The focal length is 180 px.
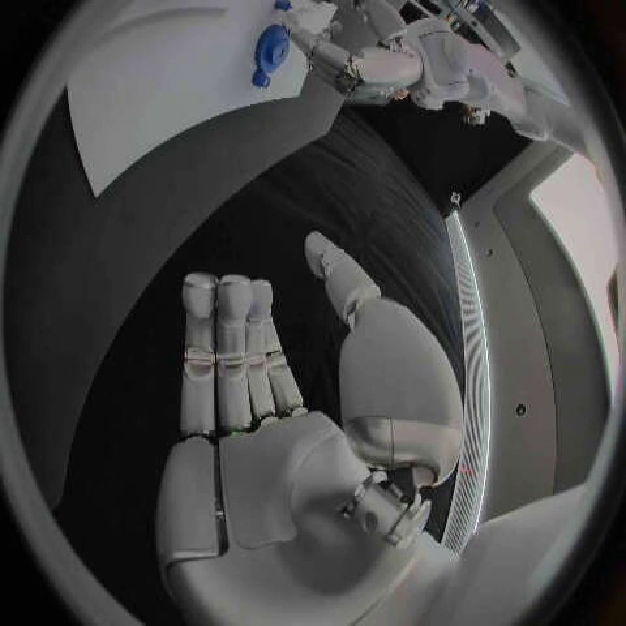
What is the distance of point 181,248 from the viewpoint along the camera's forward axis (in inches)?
10.59

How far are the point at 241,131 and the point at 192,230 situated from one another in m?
0.17

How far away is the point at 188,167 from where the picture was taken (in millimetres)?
179

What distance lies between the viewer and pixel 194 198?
234 mm

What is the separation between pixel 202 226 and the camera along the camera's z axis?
0.979ft

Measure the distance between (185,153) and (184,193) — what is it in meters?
0.06

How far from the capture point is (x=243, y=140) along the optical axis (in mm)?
248

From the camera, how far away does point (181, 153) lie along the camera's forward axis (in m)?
0.15

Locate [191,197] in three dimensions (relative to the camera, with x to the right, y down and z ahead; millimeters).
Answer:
(-191, -150, 223)

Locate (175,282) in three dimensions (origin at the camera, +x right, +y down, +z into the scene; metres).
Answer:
(-0.235, -0.042, 0.255)

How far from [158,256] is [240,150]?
21.3 centimetres

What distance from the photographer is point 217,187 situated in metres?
0.27

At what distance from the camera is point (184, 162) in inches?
6.56

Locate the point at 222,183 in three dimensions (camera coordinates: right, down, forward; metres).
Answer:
(-0.167, -0.201, 0.280)

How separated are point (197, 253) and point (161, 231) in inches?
3.58

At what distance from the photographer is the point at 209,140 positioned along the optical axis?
7.09 inches
